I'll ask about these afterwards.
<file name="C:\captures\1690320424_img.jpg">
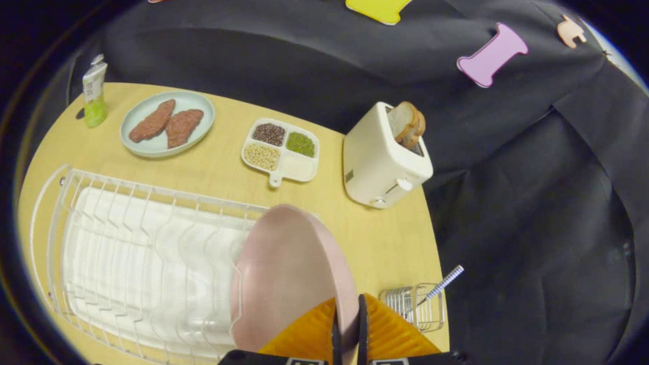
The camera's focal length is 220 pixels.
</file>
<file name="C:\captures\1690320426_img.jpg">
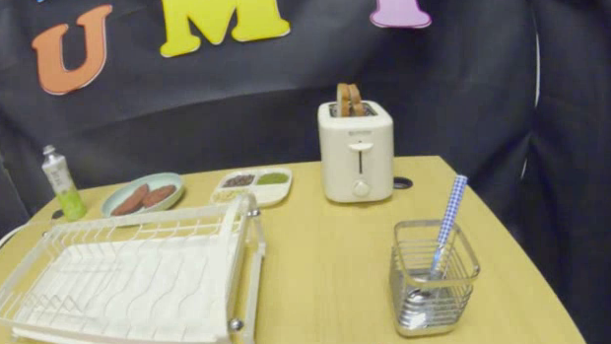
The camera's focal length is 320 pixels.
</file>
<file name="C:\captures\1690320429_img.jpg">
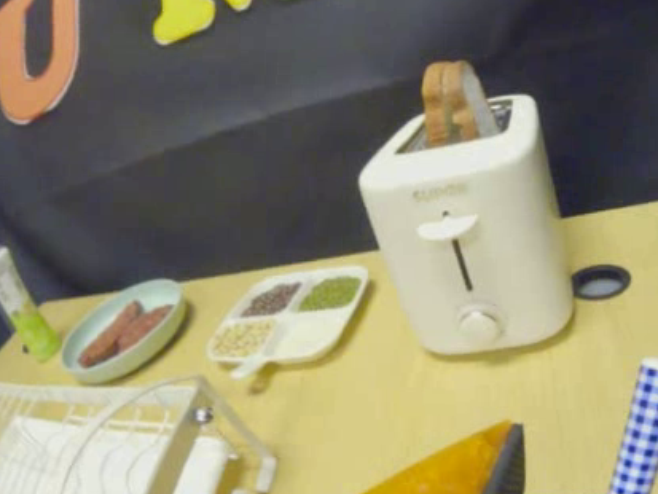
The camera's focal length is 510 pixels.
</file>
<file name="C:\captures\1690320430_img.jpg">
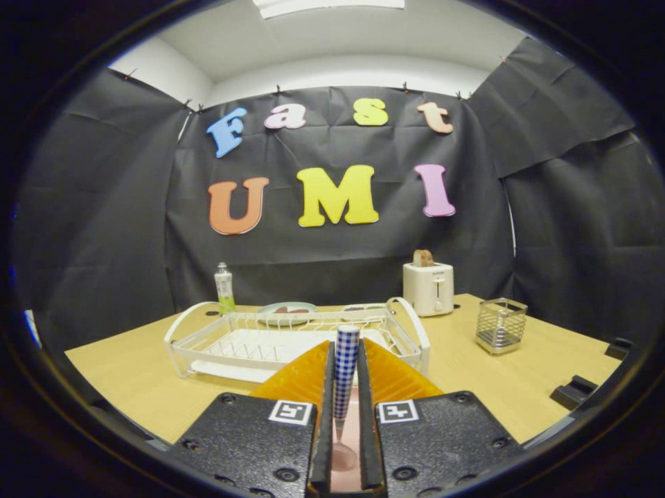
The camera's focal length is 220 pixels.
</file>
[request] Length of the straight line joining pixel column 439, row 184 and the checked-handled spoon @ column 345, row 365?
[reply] The distance separating pixel column 439, row 184 and the checked-handled spoon @ column 345, row 365 is roughly 40.5 inches.
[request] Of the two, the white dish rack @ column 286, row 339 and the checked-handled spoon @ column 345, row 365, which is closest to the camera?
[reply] Of the white dish rack @ column 286, row 339 and the checked-handled spoon @ column 345, row 365, the shallower in depth is the checked-handled spoon.
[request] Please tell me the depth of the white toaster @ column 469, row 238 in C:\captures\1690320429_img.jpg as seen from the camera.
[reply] From the lens, the white toaster @ column 469, row 238 in C:\captures\1690320429_img.jpg is about 12.2 inches away.
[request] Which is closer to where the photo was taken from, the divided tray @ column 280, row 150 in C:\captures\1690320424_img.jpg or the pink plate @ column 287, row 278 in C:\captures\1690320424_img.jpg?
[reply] Between the divided tray @ column 280, row 150 in C:\captures\1690320424_img.jpg and the pink plate @ column 287, row 278 in C:\captures\1690320424_img.jpg, the one more in the foreground is the pink plate.
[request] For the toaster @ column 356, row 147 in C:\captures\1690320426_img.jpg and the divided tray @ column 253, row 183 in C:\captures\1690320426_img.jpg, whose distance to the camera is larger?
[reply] Of the pair the toaster @ column 356, row 147 in C:\captures\1690320426_img.jpg and the divided tray @ column 253, row 183 in C:\captures\1690320426_img.jpg, the one farther out is the divided tray.
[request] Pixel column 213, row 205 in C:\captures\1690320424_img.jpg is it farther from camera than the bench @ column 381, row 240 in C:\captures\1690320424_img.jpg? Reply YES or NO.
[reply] NO.
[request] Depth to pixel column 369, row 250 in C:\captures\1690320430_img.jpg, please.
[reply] Pixel column 369, row 250 in C:\captures\1690320430_img.jpg sits 35.8 inches from the camera.
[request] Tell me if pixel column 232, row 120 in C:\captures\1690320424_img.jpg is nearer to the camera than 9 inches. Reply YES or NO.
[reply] NO.
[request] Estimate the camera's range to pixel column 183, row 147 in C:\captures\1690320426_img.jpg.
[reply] Pixel column 183, row 147 in C:\captures\1690320426_img.jpg has a depth from the camera of 32.6 inches.
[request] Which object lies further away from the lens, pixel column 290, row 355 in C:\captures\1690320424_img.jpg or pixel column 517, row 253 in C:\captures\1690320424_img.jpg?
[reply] Ranking pixel column 290, row 355 in C:\captures\1690320424_img.jpg and pixel column 517, row 253 in C:\captures\1690320424_img.jpg by depth, the farther comes out as pixel column 517, row 253 in C:\captures\1690320424_img.jpg.
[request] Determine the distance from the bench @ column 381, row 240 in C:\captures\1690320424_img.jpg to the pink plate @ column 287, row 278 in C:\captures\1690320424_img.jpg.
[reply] From the bench @ column 381, row 240 in C:\captures\1690320424_img.jpg to the pink plate @ column 287, row 278 in C:\captures\1690320424_img.jpg it is 12.5 inches.
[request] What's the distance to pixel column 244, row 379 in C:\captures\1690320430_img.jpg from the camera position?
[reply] The distance from the camera to pixel column 244, row 379 in C:\captures\1690320430_img.jpg comes out to 9.6 inches.
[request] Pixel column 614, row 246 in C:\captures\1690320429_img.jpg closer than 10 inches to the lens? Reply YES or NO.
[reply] NO.
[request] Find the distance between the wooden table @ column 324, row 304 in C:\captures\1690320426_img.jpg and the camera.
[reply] Measured from the camera, the wooden table @ column 324, row 304 in C:\captures\1690320426_img.jpg is 13.8 inches away.
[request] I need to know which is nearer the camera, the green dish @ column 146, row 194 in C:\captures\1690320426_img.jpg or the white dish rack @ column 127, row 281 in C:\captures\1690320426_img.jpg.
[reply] Between the green dish @ column 146, row 194 in C:\captures\1690320426_img.jpg and the white dish rack @ column 127, row 281 in C:\captures\1690320426_img.jpg, the one that comes first in depth is the white dish rack.
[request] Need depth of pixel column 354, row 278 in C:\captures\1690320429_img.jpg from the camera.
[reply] Looking through the camera, pixel column 354, row 278 in C:\captures\1690320429_img.jpg is about 21.4 inches away.
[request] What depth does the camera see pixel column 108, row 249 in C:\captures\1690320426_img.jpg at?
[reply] The distance between the lens and pixel column 108, row 249 in C:\captures\1690320426_img.jpg is 18.5 inches.
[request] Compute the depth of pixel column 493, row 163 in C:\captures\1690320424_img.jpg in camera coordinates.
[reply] Pixel column 493, row 163 in C:\captures\1690320424_img.jpg lies at roughly 28.9 inches from the camera.
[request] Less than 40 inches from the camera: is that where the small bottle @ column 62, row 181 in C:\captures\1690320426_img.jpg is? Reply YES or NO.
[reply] YES.
